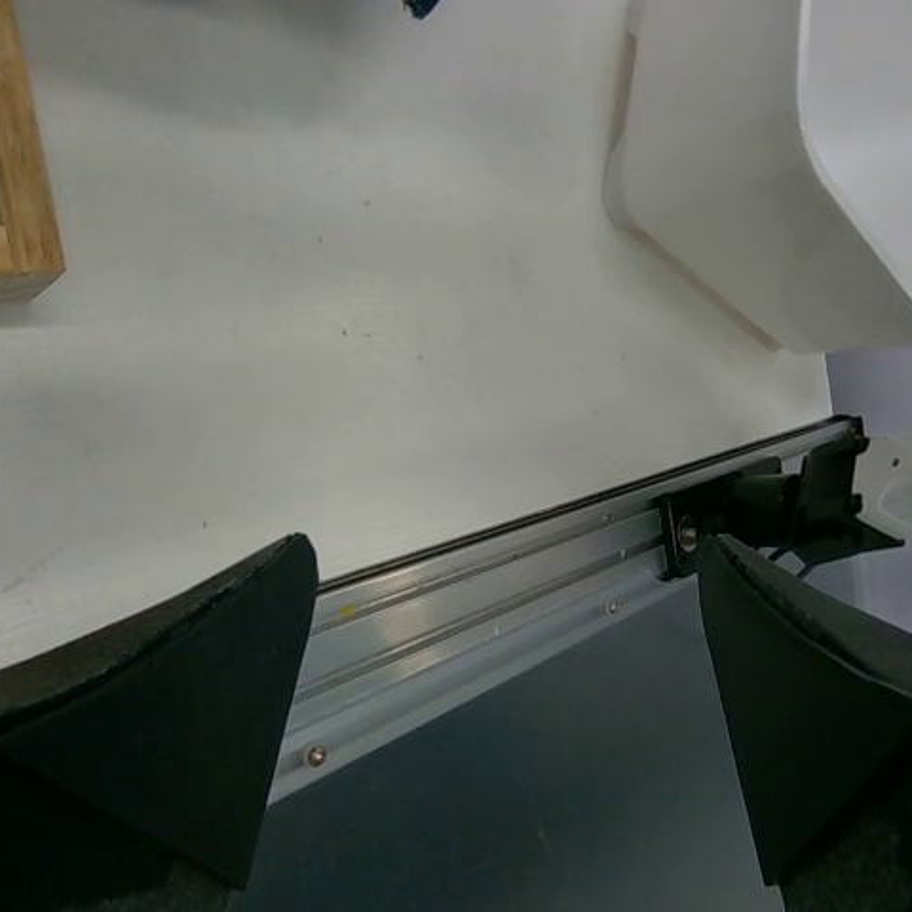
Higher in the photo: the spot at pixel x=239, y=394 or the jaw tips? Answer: the spot at pixel x=239, y=394
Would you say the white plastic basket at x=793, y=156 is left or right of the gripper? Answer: right
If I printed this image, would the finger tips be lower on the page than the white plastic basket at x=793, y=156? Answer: yes
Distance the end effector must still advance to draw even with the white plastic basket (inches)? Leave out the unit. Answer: 13.3
